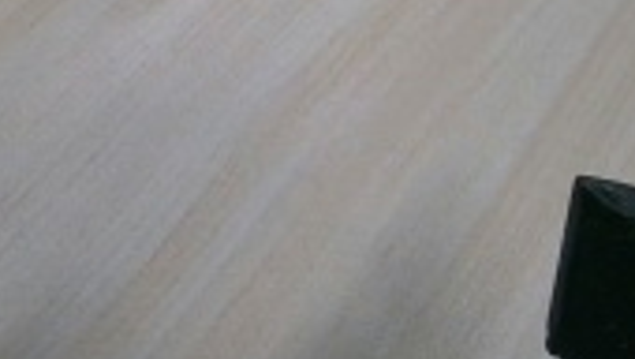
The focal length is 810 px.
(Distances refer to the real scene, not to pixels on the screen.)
* **est. distance the spot at x=177, y=263 to the spot at x=188, y=244:** 4 mm
* **the spot at x=80, y=293 depth from viewpoint:** 122 mm
* **Distance (the spot at x=382, y=353, the spot at x=80, y=293):** 48 mm
* **d(the spot at x=199, y=196, the spot at x=5, y=162):** 33 mm
* **the spot at x=382, y=353 observed depth:** 130 mm
* **the spot at x=177, y=263 distance to camera:** 128 mm
* **sensor-to-spot at x=621, y=229 distance:** 91 mm
